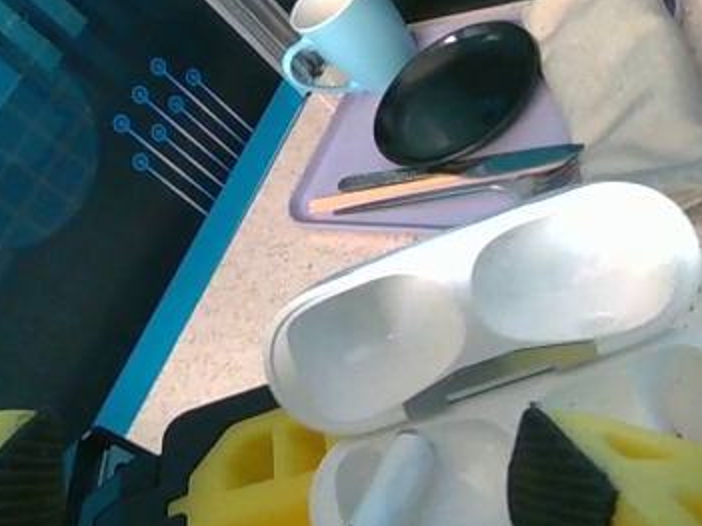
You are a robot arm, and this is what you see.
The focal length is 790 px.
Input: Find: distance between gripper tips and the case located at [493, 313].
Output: 33 millimetres in a straight line.
